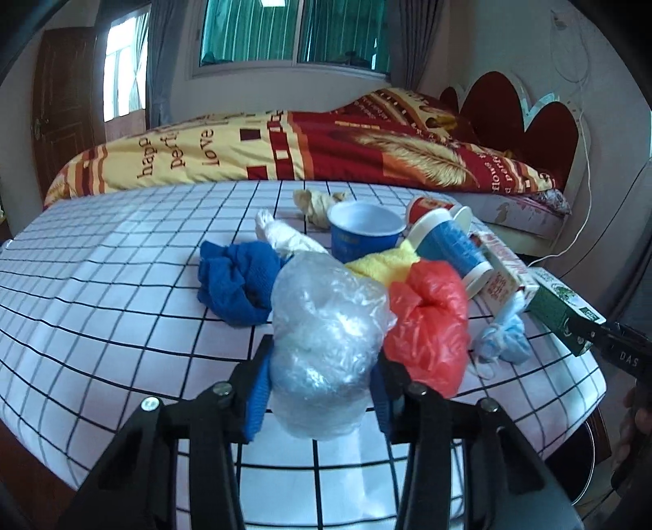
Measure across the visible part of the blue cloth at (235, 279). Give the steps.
True size ≈ 6.8 cm
Edge pixels: (221, 319), (249, 241)
Apparent size = √((249 − 221)² + (319 − 241)²) = 83 px
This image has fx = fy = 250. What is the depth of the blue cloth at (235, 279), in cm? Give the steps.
Depth = focal length × true size / apparent size = 250 × 6.8 / 83 = 20.5 cm
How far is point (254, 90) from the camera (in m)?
1.445
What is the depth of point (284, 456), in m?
0.118
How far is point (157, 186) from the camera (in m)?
0.444
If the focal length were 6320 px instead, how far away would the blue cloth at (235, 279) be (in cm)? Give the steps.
Depth = focal length × true size / apparent size = 6320 × 6.8 / 83 = 517.8 cm
